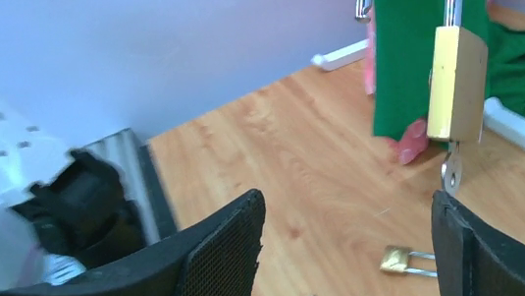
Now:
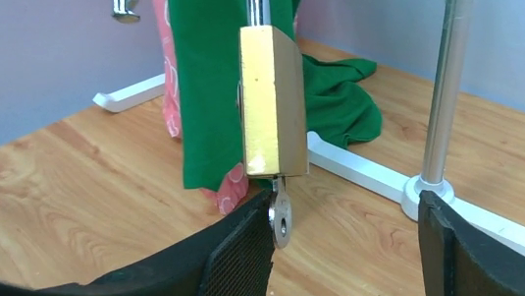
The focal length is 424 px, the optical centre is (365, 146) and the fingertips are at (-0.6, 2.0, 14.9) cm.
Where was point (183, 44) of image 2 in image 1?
[382, 14]
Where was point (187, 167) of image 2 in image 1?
[377, 118]
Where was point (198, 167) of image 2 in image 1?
[386, 119]
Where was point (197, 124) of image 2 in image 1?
[388, 83]
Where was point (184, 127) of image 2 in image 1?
[375, 84]
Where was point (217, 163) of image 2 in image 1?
[401, 117]
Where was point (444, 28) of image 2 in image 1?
out of view
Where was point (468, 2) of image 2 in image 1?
out of view
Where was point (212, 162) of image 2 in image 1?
[397, 116]
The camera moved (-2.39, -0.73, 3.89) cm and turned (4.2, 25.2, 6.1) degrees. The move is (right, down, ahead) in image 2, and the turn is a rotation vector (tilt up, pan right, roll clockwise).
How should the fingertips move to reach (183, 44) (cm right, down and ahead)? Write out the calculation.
Same point in image 1: (382, 14)
Lens distortion: small, but there's too little parallax to triangulate reliably
Depth by eye ≈ 32.1 cm
Right of the camera = (x - centre x) · depth / focal length = (183 - 365) · 32.1 / 424 = -13.8 cm
Down from the camera = (y - centre y) · depth / focal length = (44 - 146) · 32.1 / 424 = -7.7 cm
Offset = (right, down, depth) - fingertips = (-13.8, -7.7, 32.1) - (-0.6, 2.0, 14.9) = (-13.2, -9.7, 17.2) cm
Between the fingers? no
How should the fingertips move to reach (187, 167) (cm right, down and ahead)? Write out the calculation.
Same point in image 1: (377, 118)
Lens distortion: small
Without the rotation = (377, 118) rotated by (-4.2, -25.2, -6.1) degrees = (179, 158)
Parallax in y = 158 - 167 = -9 px, too small to triangulate
Depth by eye ≈ 37.0 cm
Right of the camera = (x - centre x) · depth / focal length = (187 - 365) · 37.0 / 424 = -15.5 cm
Down from the camera = (y - centre y) · depth / focal length = (167 - 146) · 37.0 / 424 = 1.8 cm
Offset = (right, down, depth) - fingertips = (-15.5, 1.8, 37.0) - (-0.6, 2.0, 14.9) = (-14.9, -0.2, 22.1) cm
Between the fingers? no
